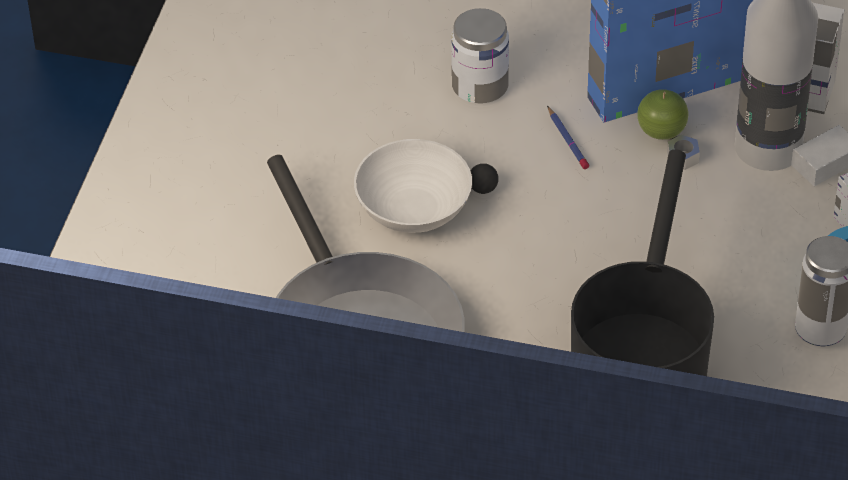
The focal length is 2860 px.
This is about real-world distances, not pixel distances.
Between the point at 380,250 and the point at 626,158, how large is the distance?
1.158ft

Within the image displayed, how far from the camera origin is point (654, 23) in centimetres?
364.9

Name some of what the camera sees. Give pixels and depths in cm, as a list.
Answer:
- ball (484, 178): 363.8 cm
- nut (686, 146): 370.5 cm

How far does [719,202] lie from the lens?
3.650m

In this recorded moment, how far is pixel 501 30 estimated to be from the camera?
3.708m

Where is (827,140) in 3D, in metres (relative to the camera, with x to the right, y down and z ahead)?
(0.518, -0.128, 3.677)

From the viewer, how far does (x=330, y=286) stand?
11.624 feet

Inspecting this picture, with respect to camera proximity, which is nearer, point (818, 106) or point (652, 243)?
point (652, 243)

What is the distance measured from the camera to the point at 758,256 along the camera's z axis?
3.587 meters

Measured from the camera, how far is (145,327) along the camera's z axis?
3.132 meters

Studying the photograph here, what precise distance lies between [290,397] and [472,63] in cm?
71.8

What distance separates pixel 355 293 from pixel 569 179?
0.334m

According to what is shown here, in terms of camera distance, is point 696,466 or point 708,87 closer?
point 696,466

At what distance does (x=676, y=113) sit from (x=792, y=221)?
207 mm

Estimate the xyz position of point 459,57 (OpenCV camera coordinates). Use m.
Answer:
(0.046, -0.237, 3.722)

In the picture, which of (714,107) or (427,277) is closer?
(427,277)

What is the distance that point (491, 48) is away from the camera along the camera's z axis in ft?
12.145

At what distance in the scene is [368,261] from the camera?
3.543 m
